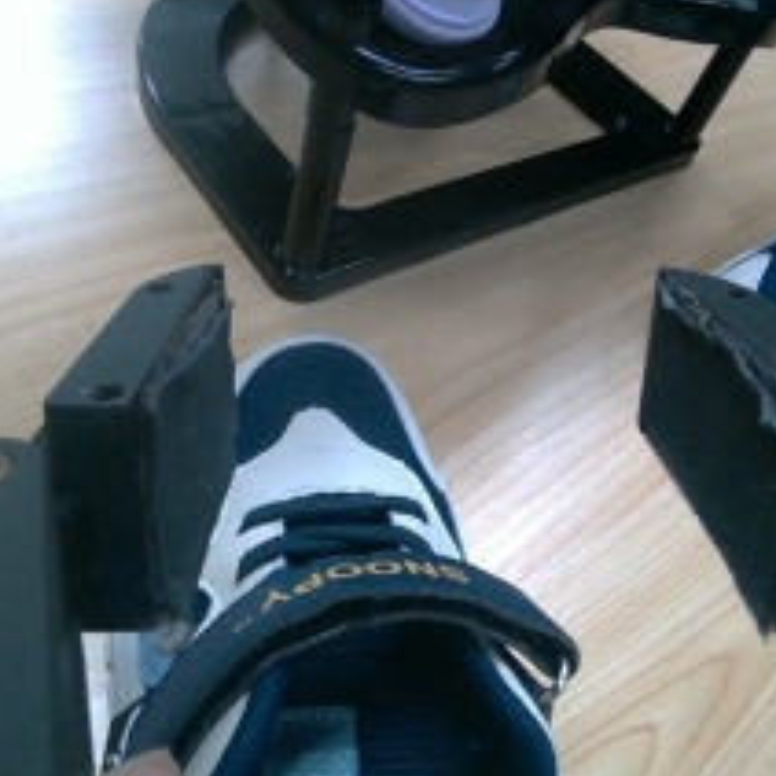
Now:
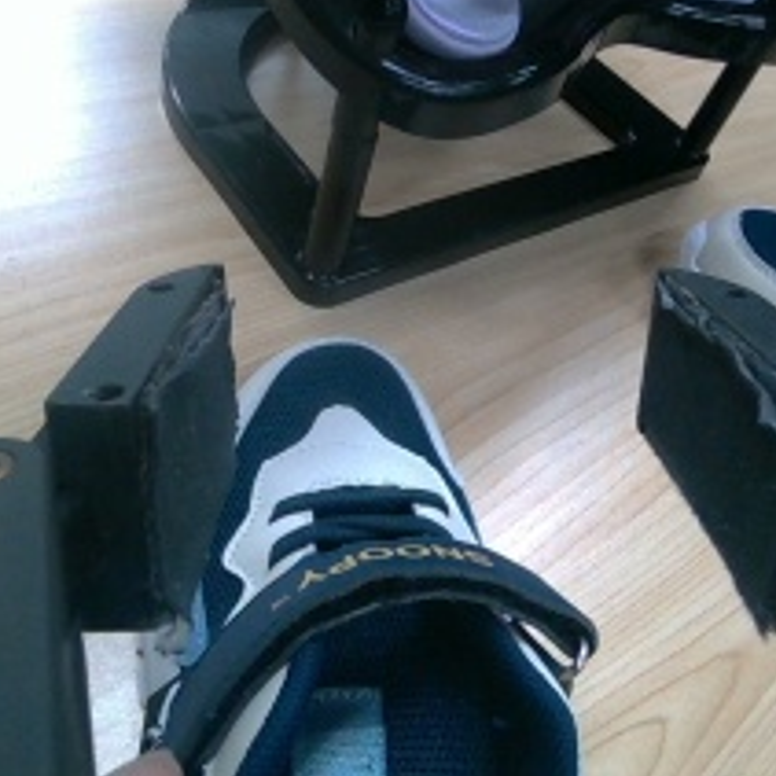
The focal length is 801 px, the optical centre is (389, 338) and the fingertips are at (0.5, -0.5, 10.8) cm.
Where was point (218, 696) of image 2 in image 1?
[176, 726]
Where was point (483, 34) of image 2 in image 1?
[463, 18]
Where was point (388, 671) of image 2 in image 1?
[362, 689]
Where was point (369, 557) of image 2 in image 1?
[337, 575]
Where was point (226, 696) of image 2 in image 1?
[183, 726]
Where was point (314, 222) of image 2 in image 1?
[292, 215]
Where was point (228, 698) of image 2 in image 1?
[186, 727]
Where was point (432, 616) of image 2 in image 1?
[405, 635]
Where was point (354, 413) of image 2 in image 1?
[331, 416]
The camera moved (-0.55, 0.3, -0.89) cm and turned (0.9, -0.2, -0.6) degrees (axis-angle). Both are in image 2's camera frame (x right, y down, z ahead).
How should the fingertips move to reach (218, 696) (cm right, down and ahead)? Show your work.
Match in image 1: (176, 726)
Lens distortion: small
Corrected for the turn = (176, 726) rotated by (-0.9, 0.2, 0.6) degrees = (173, 739)
Parallax in x = 173 - 218 = -45 px
Pixels from centre = 173 - 389 = -216 px
Depth = (focal length · move right - pixels from centre · move ahead) / parallax = (801 · (-0.55) - (-216) · (-0.89)) / (-45) = (-440.55 - 192.24) / (-45) = -632.79 / (-45) = 14.1 cm
Right of the camera = (x - centre x) · depth / focal length = (218 - 389) · 14.1 / 801 = -3.0 cm
Down from the camera = (y - centre y) · depth / focal length = (696 - 338) · 14.1 / 801 = 6.3 cm
Offset = (right, down, depth) - fingertips = (-3.0, 6.3, 14.1) - (0.5, -0.5, 10.8) = (-3.5, 6.8, 3.3) cm
Between the fingers? no
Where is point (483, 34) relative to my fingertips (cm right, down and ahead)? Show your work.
Match in image 1: (463, 18)
Lens distortion: small
Corrected for the turn = (463, 18) rotated by (-0.9, 0.2, 0.6) degrees = (469, 33)
Parallax in x = 469 - 483 = -14 px
Pixels from centre = 469 - 389 = 80 px
Depth = (focal length · move right - pixels from centre · move ahead) / parallax = (801 · (-0.55) - 80 · (-0.89)) / (-14) = (-440.55 - (-71.2)) / (-14) = -369.35 / (-14) = 26.4 cm
Right of the camera = (x - centre x) · depth / focal length = (483 - 389) · 26.4 / 801 = 3.1 cm
Down from the camera = (y - centre y) · depth / focal length = (34 - 338) · 26.4 / 801 = -10.0 cm
Offset = (right, down, depth) - fingertips = (3.1, -10.0, 26.4) - (0.5, -0.5, 10.8) = (2.6, -9.5, 15.6) cm
Between the fingers? no
